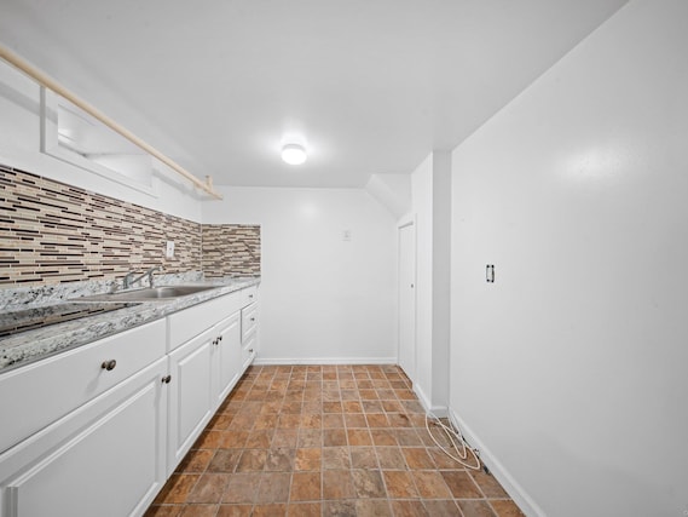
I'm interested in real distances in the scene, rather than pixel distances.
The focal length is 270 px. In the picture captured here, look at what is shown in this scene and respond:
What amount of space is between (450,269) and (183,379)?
1941mm

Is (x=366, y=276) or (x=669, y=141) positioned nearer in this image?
(x=669, y=141)

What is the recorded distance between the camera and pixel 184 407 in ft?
4.72

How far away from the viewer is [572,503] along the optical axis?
109 centimetres

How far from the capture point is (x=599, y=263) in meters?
1.01

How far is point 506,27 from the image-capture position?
3.30ft

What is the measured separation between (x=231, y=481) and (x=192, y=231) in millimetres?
2337

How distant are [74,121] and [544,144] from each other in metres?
2.50

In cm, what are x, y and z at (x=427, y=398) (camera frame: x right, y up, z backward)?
(67, -114, -223)

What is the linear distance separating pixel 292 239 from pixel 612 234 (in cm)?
270

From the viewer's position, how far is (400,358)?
311cm

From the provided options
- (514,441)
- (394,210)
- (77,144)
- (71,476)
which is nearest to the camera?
(71,476)

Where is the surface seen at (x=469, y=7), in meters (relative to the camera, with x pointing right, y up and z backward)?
(0.42, 0.84, -0.93)

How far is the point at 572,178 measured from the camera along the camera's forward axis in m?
1.11

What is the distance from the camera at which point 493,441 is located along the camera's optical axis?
1.58m

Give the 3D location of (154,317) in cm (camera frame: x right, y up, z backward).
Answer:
(-87, -27, -117)

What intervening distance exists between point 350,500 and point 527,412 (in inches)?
38.5

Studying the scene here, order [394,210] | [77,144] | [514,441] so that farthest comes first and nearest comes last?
[394,210] > [77,144] > [514,441]

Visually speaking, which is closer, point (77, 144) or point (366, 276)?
point (77, 144)

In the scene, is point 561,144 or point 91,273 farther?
point 91,273

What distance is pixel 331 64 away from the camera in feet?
3.83

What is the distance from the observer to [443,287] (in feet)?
7.03

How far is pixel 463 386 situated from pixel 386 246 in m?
1.71
